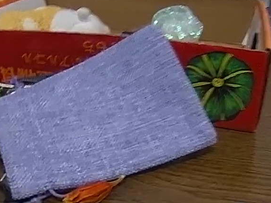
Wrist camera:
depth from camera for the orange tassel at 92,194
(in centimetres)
Its depth is about 20.7 cm.

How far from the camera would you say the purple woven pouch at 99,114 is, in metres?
0.236 m, roughly.

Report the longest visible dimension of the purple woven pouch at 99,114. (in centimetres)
13.9 cm end to end.

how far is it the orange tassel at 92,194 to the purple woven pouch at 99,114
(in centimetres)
They're about 5.6 cm apart.

